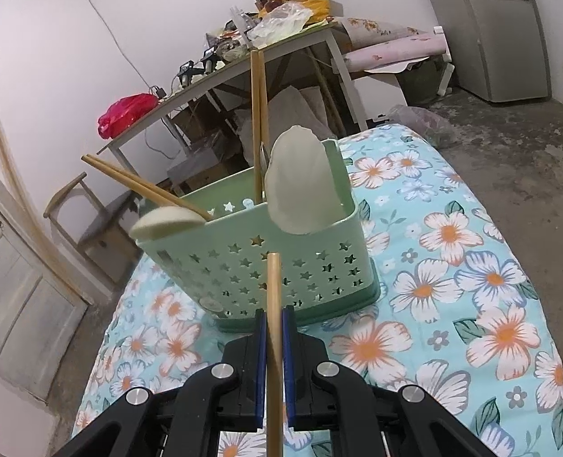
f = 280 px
What's the camera depth reading for pixel (40,288) in feet? Roughly 4.0 feet.
From this vantage point, how far off is pixel (207,55) in feet? It's roughly 4.0 feet from the lens.
Less than 3 feet from the camera: is that where pixel (93,117) is? no
the depth at pixel (95,350) in feet? The camera is 3.8 feet from pixel (95,350).
What depth would a depth sensor at the camera report for pixel (197,100) in feet? Depth: 5.9 feet.
How far back from the lens is pixel (175,85) in feet? Maybe 4.6 feet.
Estimate the camera's range to pixel (289,105). Answer in feet. Around 4.7 feet.
